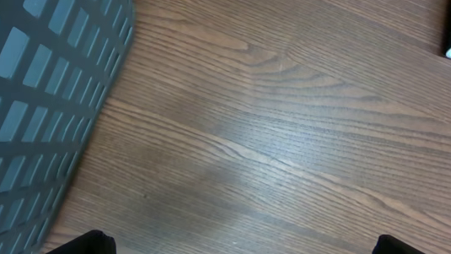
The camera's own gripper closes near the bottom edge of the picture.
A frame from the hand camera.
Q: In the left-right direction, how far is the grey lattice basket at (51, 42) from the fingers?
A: left: 11.7 cm
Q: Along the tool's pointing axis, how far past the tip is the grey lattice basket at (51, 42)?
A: roughly 11.0 cm
